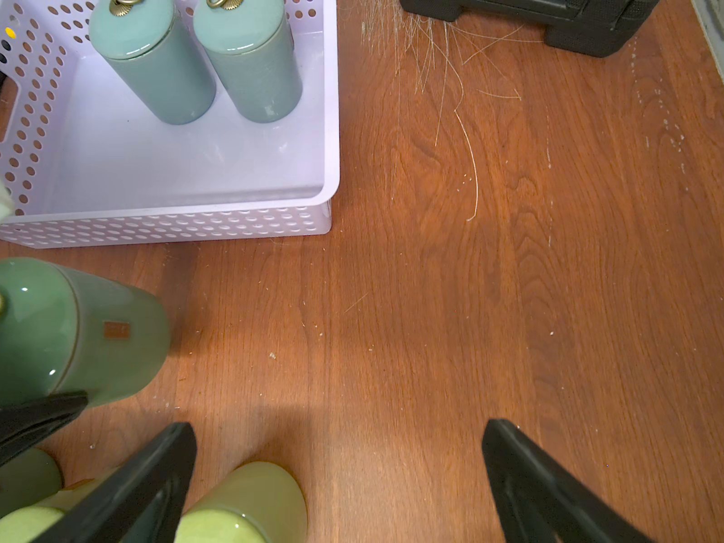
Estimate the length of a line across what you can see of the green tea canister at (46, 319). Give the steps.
Physical size ≈ 6.4 cm
Endpoints: (44, 261), (49, 394)
Apparent size = √((49 - 44)² + (394 - 261)²) = 133 px
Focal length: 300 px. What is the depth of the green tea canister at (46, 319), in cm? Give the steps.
Depth = focal length · physical size / apparent size = 300 · 6.4 / 133 = 14.4 cm
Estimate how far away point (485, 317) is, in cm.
26.0
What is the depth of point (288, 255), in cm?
28.8
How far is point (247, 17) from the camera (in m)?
0.248
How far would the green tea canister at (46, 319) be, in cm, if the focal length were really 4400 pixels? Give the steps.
Depth = focal length · physical size / apparent size = 4400 · 6.4 / 133 = 211.7 cm
